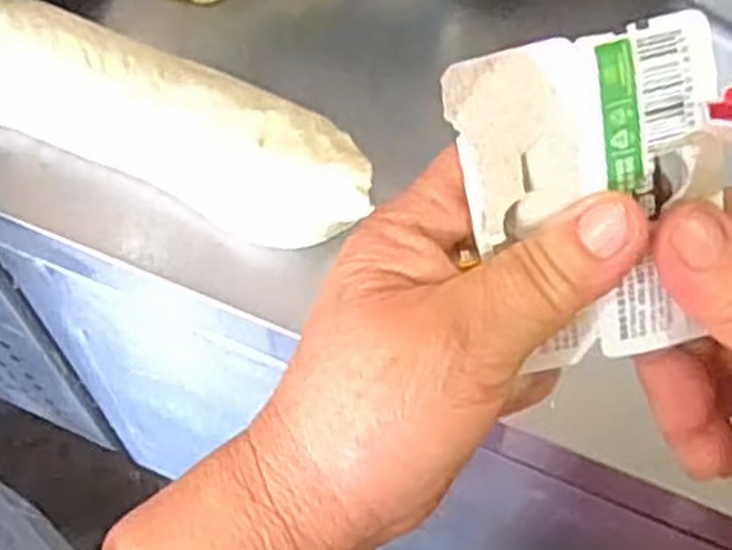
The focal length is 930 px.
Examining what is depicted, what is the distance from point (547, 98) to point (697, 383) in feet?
0.281

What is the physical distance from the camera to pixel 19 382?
102.9 centimetres

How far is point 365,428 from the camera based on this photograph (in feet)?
0.721

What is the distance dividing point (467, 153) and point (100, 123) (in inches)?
15.93

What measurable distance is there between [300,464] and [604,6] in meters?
0.582

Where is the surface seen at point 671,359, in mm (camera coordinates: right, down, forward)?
(81, 23, 251)

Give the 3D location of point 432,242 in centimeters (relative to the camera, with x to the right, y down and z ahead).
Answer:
(1.6, -0.7, 23.4)

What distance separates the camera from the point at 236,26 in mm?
663

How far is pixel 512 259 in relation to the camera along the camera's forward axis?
0.228 metres

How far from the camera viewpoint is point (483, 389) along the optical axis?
0.725ft

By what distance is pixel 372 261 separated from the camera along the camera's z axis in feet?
0.766

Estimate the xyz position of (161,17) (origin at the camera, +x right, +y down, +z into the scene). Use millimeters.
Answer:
(-143, -176, 664)

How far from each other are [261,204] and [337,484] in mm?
358

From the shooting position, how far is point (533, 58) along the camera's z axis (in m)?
0.223

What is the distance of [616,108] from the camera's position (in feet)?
0.744

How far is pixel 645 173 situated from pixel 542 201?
2.5 cm

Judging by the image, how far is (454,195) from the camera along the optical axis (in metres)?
0.236

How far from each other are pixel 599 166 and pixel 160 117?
392 mm
